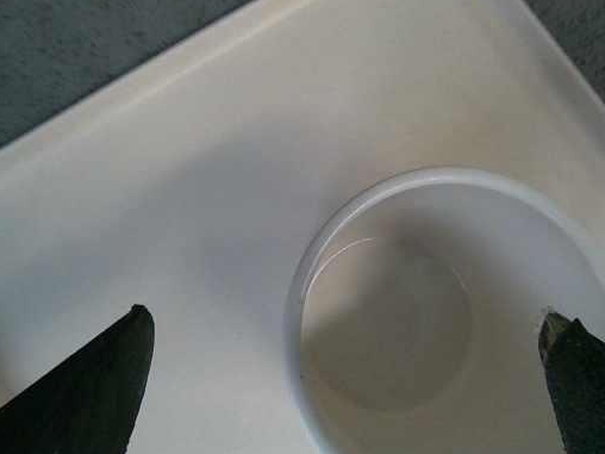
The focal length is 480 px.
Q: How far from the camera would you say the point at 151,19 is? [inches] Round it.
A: 9 in
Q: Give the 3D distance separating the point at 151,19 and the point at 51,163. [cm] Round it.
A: 9 cm
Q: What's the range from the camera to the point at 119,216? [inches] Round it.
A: 8 in
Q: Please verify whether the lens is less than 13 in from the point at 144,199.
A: Yes
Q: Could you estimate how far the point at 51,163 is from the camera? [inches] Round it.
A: 9 in
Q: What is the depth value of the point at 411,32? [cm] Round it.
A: 24 cm
